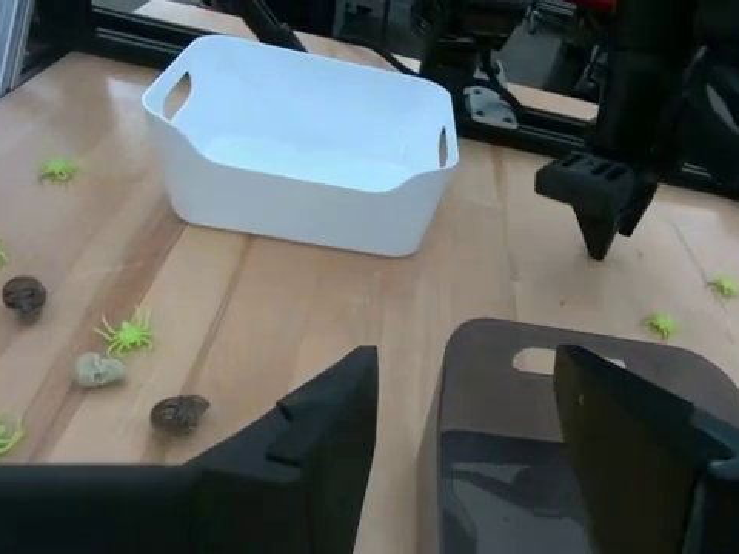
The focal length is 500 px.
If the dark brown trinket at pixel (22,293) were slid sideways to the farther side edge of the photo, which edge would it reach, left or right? right
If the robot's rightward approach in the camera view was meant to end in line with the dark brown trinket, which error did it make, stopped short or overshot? overshot
